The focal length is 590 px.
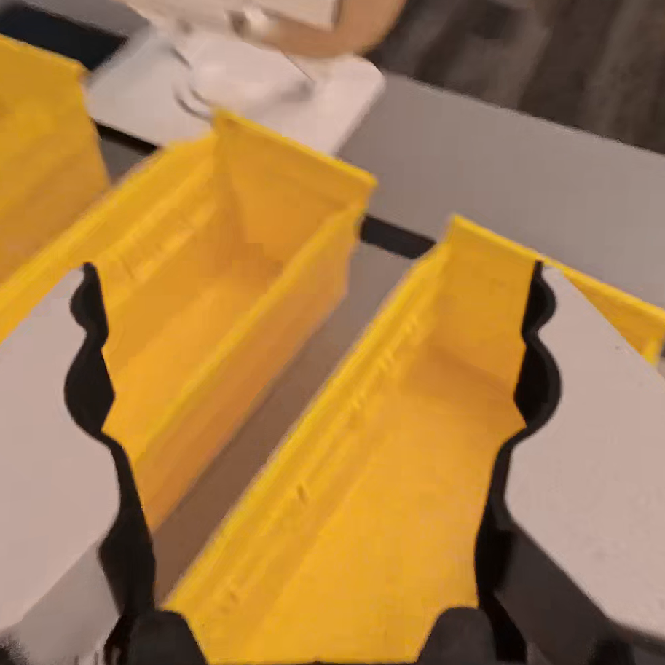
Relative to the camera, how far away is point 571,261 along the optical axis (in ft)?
1.297

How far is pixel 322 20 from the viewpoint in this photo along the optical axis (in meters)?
0.293

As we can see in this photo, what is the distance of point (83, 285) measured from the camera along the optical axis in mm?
118

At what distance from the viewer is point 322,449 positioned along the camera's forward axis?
25.0 centimetres

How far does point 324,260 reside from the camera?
296 mm

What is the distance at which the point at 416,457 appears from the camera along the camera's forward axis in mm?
324

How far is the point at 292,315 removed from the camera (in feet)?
0.997

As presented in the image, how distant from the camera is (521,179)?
1.423ft

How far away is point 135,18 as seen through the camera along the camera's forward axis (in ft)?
1.784
